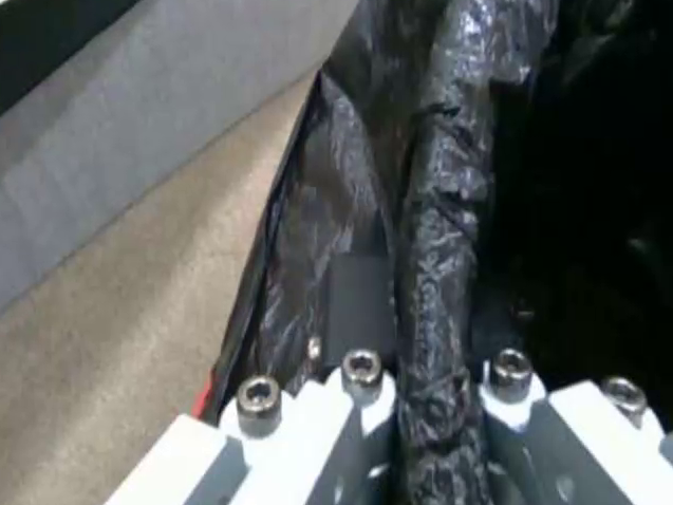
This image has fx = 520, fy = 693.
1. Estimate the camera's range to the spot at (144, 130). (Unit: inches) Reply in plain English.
The spot at (144, 130) appears at a camera distance of 20.9 inches.
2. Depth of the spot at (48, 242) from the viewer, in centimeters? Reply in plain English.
The z-distance from the camera to the spot at (48, 242) is 50.4 centimeters.
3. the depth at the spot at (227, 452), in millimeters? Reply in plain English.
Along the camera's viewing axis, the spot at (227, 452) is 80 millimeters out.
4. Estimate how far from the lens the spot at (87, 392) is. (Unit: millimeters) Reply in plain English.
The camera sees the spot at (87, 392) at a depth of 474 millimeters.
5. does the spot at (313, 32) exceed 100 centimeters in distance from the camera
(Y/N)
N
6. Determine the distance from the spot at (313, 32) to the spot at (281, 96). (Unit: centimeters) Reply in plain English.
The straight-line distance between the spot at (313, 32) and the spot at (281, 96) is 7.3 centimeters.
